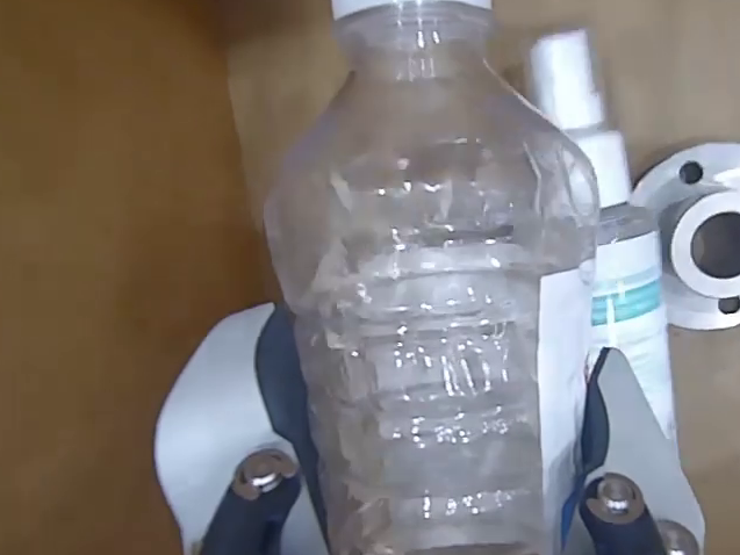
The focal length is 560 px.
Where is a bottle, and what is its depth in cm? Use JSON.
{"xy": [433, 216], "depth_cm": 9.3}
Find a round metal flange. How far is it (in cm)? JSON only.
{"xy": [727, 203], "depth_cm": 14.2}
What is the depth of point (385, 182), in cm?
9.2
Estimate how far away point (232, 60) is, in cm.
18.5
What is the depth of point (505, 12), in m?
0.165
